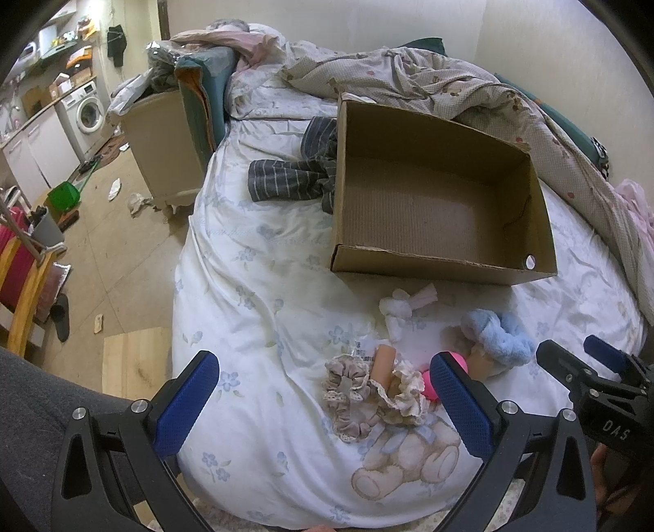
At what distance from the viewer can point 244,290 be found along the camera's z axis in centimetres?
27.5

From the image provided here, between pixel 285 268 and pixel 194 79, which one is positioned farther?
pixel 194 79

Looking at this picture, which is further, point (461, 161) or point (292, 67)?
point (292, 67)

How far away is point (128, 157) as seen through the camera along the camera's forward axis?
4.391ft

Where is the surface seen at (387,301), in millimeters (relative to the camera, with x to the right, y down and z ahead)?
(65, 24, 251)

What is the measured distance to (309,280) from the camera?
28.3 cm

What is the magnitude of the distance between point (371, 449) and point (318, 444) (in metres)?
0.050

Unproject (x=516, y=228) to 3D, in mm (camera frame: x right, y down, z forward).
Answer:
(293, -76, 297)

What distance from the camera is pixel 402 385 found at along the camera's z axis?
20.1 cm

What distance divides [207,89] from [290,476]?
0.655 m

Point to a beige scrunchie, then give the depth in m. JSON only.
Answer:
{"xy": [348, 393], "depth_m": 0.197}

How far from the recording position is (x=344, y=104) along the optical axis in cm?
23.6

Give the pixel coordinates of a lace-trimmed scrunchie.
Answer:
[404, 395]

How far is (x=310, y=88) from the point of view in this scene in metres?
0.668

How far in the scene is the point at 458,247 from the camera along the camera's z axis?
316 millimetres

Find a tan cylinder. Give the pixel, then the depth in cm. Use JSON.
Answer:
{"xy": [384, 360], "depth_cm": 22.4}

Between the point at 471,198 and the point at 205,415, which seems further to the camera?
the point at 471,198

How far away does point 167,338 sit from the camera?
571mm

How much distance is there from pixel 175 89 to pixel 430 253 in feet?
2.635

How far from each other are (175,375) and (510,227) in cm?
49.3

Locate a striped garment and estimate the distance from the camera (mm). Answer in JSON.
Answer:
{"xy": [285, 180], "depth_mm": 356}
